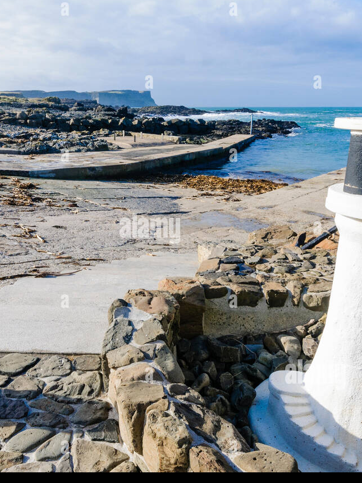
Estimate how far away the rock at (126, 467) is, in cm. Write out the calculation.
Edges: (109, 471), (140, 470)
Real size ≈ 15.5 cm
Size in pixels = √((140 − 109)² + (471 − 470)²) = 31 px
Focal length ≈ 450 px
Distance from the camera = focal length × real size / size in pixels = 450 × 15.5 / 31 = 225.0 cm
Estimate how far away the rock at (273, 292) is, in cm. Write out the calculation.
Edges: (264, 294), (288, 294)
Real size ≈ 22.5 cm
Size in pixels = 288 − 264 = 24 px
Distance from the camera = focal length × real size / size in pixels = 450 × 22.5 / 24 = 421.9 cm
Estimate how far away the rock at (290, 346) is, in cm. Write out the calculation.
Edges: (280, 334), (298, 358)
Real size ≈ 25.6 cm
Size in pixels = √((298 − 280)² + (358 − 334)²) = 30 px
Distance from the camera = focal length × real size / size in pixels = 450 × 25.6 / 30 = 384.0 cm
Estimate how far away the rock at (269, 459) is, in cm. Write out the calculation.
Edges: (232, 460), (295, 460)
Real size ≈ 29.4 cm
Size in pixels = 295 − 232 = 63 px
Distance from the camera = focal length × real size / size in pixels = 450 × 29.4 / 63 = 210.0 cm
